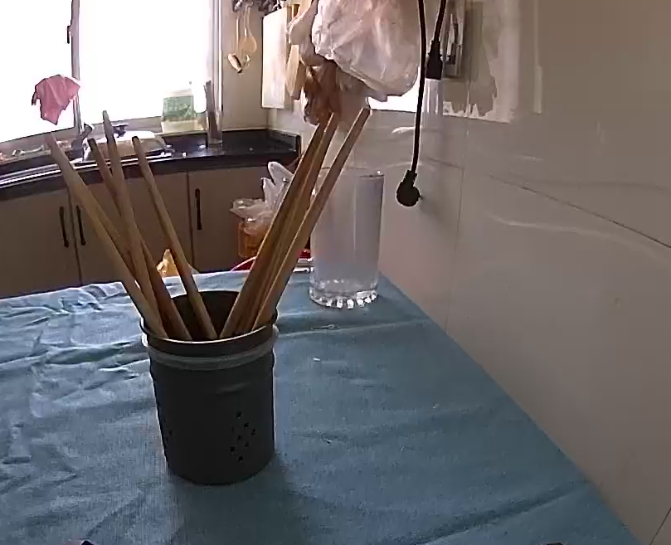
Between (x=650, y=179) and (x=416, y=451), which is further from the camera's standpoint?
(x=650, y=179)

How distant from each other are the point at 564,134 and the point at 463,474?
369 mm

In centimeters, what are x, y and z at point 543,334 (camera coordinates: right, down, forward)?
(23.2, 6.0, 53.4)

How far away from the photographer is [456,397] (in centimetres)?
40.1

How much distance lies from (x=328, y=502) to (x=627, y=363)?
31.0 centimetres

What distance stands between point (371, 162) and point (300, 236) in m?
0.74

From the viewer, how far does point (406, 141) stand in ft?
2.77

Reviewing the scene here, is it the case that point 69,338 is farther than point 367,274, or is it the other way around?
point 367,274

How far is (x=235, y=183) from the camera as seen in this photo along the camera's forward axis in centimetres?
154.4

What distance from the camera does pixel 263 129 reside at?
198.5 centimetres

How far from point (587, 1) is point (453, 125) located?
0.996ft

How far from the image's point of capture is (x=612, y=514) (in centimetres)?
27.0

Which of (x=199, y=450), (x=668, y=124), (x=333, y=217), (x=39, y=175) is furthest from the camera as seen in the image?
(x=39, y=175)

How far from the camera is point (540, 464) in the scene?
12.61 inches

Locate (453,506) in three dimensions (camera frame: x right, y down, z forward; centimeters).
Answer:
(7.3, 13.8, 27.9)

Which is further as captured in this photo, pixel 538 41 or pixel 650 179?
pixel 538 41

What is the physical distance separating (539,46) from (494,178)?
0.18 meters

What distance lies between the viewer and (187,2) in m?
1.85

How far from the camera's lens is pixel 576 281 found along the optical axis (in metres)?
0.48

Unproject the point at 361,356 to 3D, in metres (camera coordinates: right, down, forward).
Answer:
(0.024, 0.076, 0.461)

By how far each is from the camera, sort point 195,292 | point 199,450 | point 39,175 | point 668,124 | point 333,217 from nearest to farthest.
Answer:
1. point 199,450
2. point 195,292
3. point 668,124
4. point 333,217
5. point 39,175

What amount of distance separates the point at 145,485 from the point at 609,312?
16.66 inches

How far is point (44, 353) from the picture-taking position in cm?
44.5
